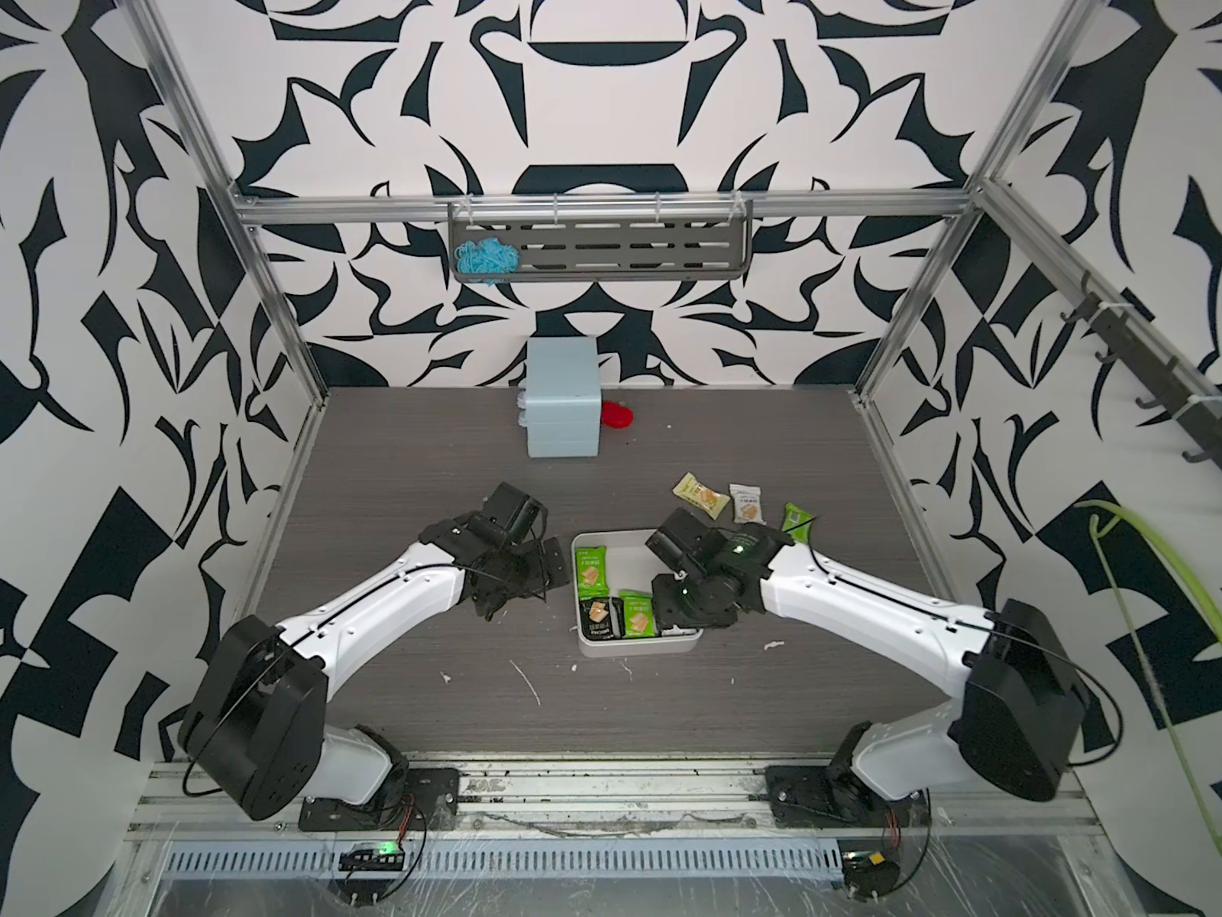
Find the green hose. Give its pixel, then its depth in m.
(1221, 837), 0.548 m
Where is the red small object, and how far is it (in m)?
(615, 416), 1.175 m
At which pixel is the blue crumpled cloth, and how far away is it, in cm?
(489, 260), 92.5 cm
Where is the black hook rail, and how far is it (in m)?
(1168, 383), 0.602 m
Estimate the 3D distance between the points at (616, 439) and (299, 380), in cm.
66.7
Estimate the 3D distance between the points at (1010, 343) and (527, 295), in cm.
78.6
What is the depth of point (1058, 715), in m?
0.45
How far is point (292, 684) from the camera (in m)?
0.42
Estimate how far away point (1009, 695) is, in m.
0.41
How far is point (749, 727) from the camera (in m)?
0.82
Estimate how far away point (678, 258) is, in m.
0.95
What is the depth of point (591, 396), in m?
0.99
